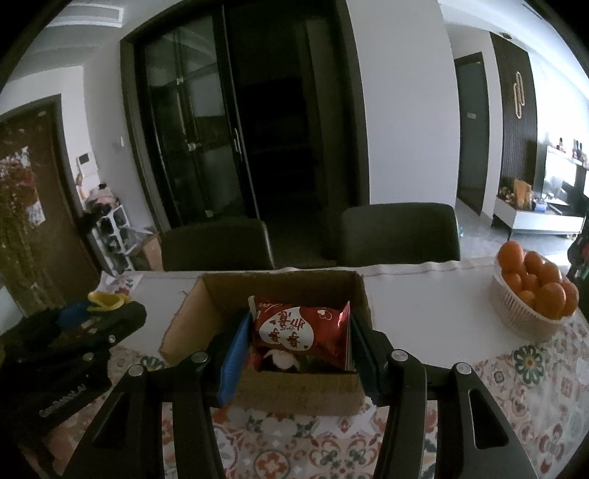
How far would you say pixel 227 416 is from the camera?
0.264m

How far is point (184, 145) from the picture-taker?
4.240 ft

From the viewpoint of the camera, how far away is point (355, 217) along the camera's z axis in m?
0.562

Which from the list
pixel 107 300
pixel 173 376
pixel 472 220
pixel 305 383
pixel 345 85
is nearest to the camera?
pixel 173 376

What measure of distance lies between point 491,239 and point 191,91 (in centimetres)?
293.2

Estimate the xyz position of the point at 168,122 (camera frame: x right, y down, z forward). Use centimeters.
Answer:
(-89.9, -91.2, 120.0)

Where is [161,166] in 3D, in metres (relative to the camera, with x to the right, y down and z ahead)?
(-1.000, -0.643, 1.362)

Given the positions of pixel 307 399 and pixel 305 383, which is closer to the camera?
pixel 305 383

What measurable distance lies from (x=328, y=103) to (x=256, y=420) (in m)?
1.489

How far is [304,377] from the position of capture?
0.178 metres

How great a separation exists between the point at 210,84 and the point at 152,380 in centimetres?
155.7

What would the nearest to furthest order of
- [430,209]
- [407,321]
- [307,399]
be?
1. [307,399]
2. [407,321]
3. [430,209]

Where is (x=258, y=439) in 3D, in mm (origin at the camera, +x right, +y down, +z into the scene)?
(-54, 255, 233)

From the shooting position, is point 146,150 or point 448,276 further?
point 146,150

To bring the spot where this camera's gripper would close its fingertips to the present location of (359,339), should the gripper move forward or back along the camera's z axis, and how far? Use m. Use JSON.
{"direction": "back", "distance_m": 0.043}

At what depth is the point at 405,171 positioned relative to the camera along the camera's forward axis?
1133mm

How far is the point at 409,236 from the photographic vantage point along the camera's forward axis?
553 mm

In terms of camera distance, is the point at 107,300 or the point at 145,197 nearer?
the point at 107,300

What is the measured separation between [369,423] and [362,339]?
0.842 feet

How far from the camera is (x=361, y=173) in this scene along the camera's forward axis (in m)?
1.169

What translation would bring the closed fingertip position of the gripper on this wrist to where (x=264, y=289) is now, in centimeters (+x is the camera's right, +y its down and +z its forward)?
(-4.8, 1.5, 18.9)

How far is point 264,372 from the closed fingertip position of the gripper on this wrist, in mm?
93

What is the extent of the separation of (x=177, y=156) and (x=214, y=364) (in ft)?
5.505

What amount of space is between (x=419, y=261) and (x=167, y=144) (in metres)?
1.662

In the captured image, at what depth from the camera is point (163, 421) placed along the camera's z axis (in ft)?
0.805

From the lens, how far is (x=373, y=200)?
125.2 centimetres

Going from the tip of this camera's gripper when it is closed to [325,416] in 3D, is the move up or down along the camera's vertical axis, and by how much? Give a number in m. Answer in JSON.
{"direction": "down", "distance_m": 0.189}
